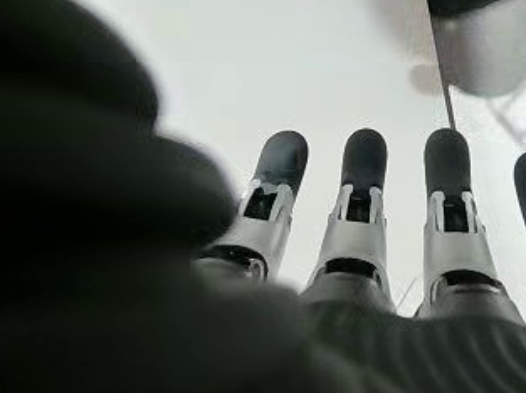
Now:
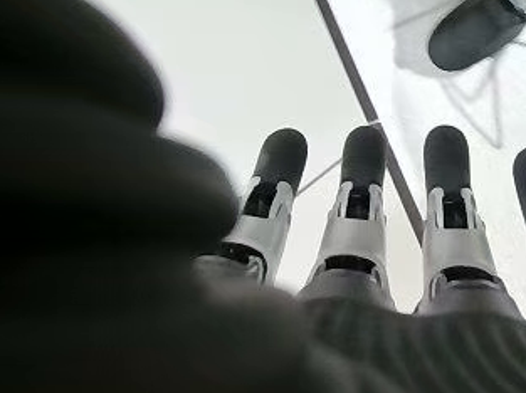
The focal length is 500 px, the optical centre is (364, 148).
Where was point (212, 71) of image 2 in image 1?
out of view
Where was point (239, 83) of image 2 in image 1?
out of view
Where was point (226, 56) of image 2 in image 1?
out of view
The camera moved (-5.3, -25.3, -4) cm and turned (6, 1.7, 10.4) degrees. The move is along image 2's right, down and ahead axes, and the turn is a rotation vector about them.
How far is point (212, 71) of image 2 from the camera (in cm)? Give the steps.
Same point in image 1: out of view, so can't triangulate
Estimated depth ≈ 34.8 cm
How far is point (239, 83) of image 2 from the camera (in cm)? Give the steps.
Same point in image 1: out of view, so can't triangulate
Estimated depth ≈ 37.1 cm
